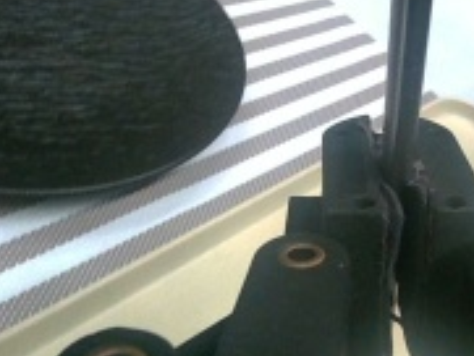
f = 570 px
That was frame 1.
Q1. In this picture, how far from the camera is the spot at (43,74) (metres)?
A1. 0.290 metres

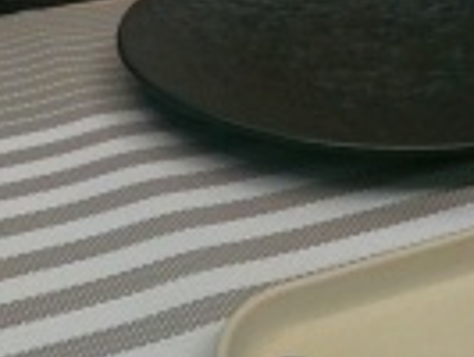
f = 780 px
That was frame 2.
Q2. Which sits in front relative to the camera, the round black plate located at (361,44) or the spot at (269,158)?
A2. The spot at (269,158)

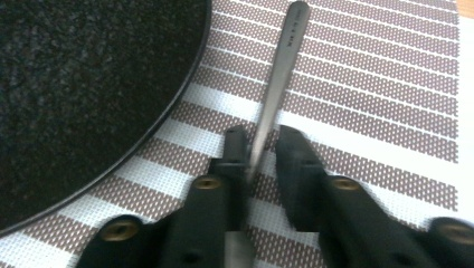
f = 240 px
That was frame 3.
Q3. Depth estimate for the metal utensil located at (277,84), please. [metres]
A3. 0.114 metres

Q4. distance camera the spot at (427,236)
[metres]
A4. 0.057 metres

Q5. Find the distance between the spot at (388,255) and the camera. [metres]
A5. 0.047 metres

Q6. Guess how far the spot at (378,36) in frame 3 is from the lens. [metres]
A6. 0.140 metres

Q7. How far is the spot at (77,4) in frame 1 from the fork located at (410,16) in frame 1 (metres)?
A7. 0.287 metres

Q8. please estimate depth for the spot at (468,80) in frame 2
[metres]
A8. 0.351 metres

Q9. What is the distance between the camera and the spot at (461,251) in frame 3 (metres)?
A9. 0.051 metres

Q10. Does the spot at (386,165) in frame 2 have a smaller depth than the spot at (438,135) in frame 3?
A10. No

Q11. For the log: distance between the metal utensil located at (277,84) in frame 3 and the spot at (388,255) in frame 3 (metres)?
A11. 0.082 metres

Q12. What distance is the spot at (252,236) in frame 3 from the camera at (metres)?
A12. 0.100 metres

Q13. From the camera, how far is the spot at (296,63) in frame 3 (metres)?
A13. 0.133 metres

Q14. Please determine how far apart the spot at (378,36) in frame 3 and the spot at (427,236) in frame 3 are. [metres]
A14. 0.122 metres

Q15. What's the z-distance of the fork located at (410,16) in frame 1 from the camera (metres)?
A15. 0.075 metres

